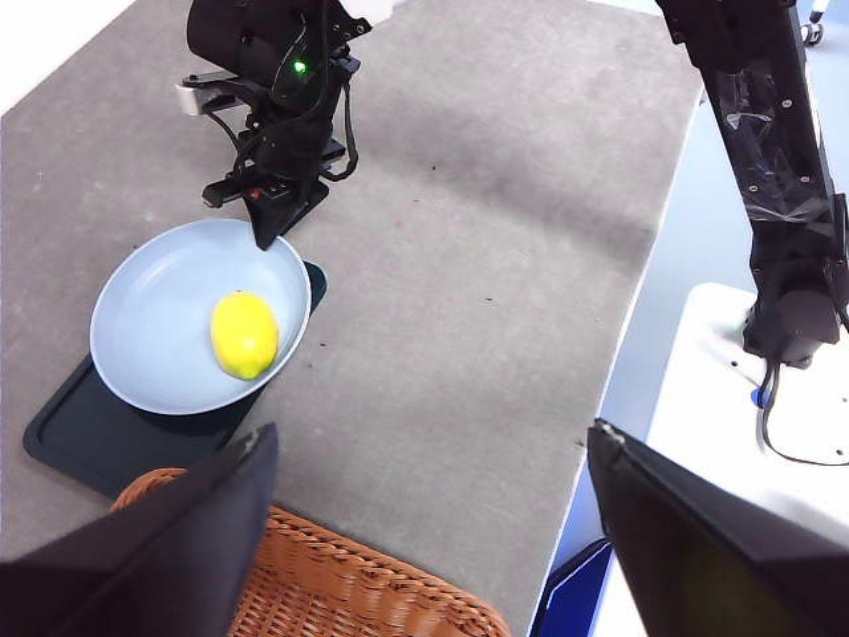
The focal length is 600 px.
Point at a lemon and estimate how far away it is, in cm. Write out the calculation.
Position in the image: (246, 333)
Endpoints: (244, 292), (244, 380)
Size in the image = 380 - 292 = 88 px
Real size ~ 7.7 cm
Distance = focal length * real size / size in the image = 600 * 7.7 / 88 = 52.5 cm
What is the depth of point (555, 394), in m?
0.54
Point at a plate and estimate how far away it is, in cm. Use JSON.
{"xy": [161, 312], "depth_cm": 58.6}
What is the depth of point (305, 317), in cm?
54.9
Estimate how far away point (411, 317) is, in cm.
58.2
